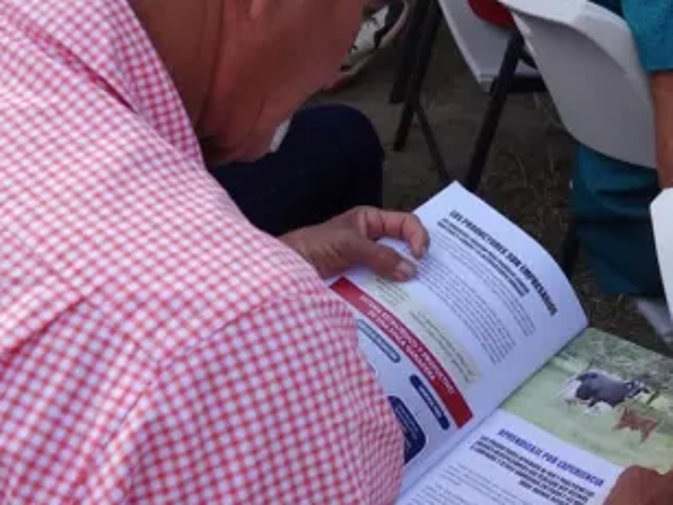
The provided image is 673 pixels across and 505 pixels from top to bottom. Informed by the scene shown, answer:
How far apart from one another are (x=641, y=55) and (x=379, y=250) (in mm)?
455

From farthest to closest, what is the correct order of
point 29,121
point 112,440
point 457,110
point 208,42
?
point 457,110 → point 208,42 → point 29,121 → point 112,440

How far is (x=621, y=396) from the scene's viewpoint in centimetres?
131

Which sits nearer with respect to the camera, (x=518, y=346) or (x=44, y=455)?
(x=44, y=455)

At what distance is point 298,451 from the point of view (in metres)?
0.66

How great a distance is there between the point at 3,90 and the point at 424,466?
70cm

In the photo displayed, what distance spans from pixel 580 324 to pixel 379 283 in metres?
0.24

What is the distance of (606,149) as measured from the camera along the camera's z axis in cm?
177

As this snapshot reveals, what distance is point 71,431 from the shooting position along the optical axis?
0.63 metres

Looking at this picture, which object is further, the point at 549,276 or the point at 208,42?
the point at 549,276

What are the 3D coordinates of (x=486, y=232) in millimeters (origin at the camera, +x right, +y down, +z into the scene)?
(178, -23, 1417)

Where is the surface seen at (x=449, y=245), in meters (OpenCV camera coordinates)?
(0.13, -0.01, 1.42)

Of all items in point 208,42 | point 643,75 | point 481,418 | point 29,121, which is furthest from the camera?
point 643,75

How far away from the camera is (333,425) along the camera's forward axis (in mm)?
673

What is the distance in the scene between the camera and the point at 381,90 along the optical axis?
11.6ft

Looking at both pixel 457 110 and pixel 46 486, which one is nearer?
pixel 46 486

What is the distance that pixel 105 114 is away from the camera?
743 mm

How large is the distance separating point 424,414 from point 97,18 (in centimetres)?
65

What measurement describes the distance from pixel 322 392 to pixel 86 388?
0.12m

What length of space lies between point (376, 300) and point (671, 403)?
35cm

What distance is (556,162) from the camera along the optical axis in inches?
122

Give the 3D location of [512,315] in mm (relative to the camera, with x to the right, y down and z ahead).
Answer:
(199, 72, 1348)

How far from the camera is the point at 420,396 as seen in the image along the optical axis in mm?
1293
